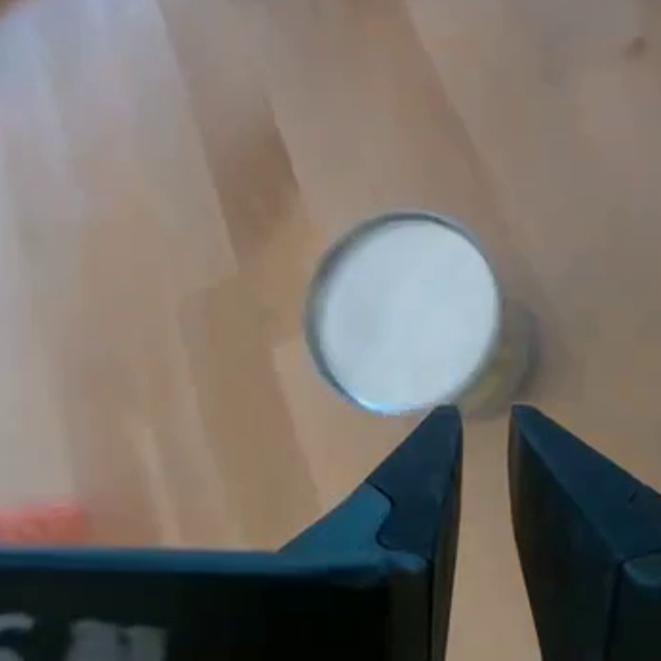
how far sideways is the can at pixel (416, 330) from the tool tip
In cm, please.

left by 1.3 cm

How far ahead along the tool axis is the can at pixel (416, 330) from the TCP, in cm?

9.3 cm

